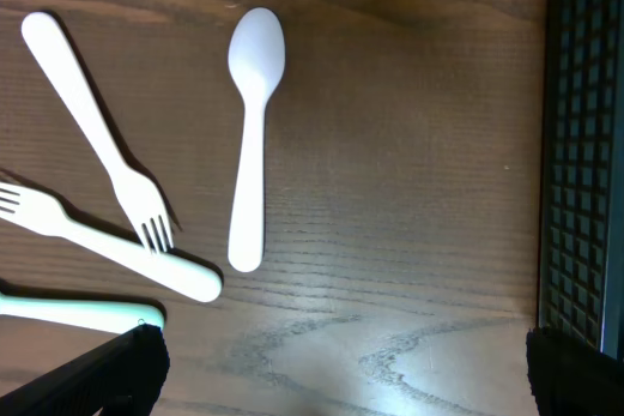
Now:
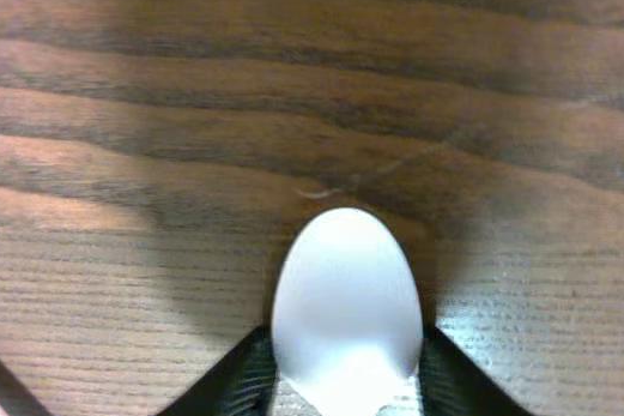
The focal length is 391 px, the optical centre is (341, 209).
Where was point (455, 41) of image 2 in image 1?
out of view
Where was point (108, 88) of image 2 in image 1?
out of view
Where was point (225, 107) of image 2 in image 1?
out of view
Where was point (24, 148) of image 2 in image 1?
out of view
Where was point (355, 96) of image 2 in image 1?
out of view
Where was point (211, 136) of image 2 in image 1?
out of view
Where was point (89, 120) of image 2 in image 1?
out of view
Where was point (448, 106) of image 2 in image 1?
out of view
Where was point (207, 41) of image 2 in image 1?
out of view
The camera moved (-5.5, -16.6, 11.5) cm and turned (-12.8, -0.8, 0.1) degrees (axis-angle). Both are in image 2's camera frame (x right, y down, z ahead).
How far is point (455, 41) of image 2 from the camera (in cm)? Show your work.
Same point in image 1: out of view, so can't triangulate
Estimated depth: about 7.3 cm
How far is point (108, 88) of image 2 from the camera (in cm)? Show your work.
Same point in image 1: out of view, so can't triangulate
Estimated depth: about 7.7 cm
